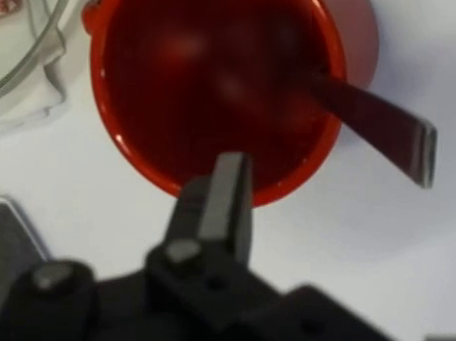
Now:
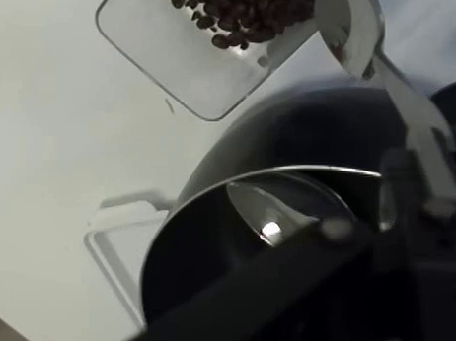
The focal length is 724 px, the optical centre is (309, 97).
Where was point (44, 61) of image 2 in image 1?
out of view
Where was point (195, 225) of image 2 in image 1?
out of view
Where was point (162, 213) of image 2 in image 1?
out of view
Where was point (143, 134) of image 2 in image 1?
out of view
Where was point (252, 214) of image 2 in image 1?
out of view
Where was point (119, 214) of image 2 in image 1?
out of view
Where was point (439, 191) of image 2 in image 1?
on the gripper
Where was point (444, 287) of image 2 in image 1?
on the gripper
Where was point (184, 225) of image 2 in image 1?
out of view
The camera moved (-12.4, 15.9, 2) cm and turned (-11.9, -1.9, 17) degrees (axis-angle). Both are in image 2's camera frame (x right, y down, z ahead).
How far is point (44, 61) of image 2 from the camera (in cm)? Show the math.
In image 1: out of view, so can't triangulate
Depth ≈ 49.0 cm
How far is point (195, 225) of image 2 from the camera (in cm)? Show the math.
In image 1: out of view, so can't triangulate
Depth ≈ 45.9 cm
